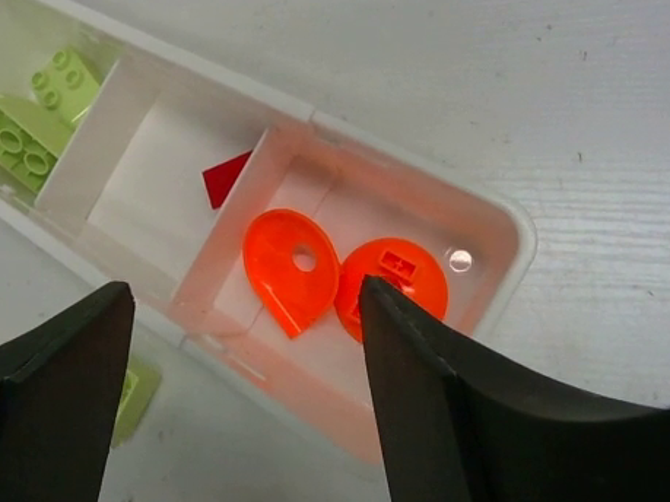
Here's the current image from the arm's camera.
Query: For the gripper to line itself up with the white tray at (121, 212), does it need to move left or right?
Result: left
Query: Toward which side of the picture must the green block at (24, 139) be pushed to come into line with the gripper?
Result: right
